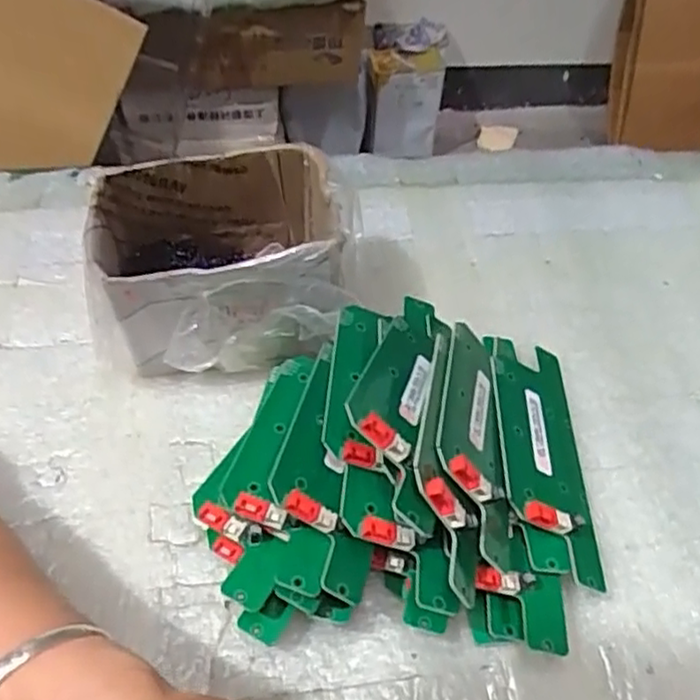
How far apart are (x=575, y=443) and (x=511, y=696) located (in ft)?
0.427

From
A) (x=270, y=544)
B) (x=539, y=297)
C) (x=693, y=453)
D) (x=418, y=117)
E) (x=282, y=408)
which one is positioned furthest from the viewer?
(x=418, y=117)

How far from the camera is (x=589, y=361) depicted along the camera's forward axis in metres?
0.402

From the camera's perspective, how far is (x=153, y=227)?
15.62 inches

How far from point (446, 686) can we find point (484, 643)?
0.024 metres

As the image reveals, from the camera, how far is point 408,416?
0.304 meters

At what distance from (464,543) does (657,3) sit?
183.5 centimetres

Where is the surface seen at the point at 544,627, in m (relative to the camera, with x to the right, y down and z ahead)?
(0.082, 0.117, 0.290)

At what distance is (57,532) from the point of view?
1.062 feet

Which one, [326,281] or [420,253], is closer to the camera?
[326,281]

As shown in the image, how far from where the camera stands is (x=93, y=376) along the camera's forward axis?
37.7cm

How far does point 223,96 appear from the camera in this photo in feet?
5.004

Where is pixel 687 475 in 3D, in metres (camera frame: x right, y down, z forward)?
(0.175, 0.065, 0.357)

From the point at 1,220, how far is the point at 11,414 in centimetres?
14.9

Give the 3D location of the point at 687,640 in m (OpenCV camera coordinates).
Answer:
(0.149, 0.129, 0.304)

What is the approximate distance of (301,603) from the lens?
0.917 ft

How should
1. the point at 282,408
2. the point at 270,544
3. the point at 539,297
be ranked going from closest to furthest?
1. the point at 270,544
2. the point at 282,408
3. the point at 539,297

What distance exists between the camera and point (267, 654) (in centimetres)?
29.1

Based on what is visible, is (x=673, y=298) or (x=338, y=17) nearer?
(x=673, y=298)

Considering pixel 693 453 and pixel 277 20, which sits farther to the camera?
pixel 277 20

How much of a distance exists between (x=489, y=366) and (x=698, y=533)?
129 mm

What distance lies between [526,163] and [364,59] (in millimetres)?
1288

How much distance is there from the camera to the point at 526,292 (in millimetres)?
432
